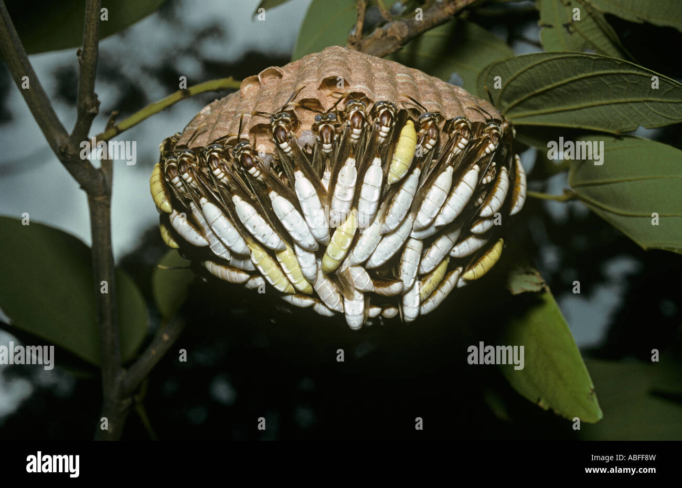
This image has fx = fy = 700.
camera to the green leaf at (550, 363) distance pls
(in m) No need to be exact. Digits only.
0.14
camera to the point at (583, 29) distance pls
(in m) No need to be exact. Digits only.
0.14
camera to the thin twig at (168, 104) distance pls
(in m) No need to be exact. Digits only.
0.14
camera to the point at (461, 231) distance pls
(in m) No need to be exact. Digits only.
0.12
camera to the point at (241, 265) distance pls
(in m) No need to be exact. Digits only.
0.12
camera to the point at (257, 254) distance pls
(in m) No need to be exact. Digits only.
0.11
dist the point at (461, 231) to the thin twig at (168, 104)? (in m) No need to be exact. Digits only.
0.06
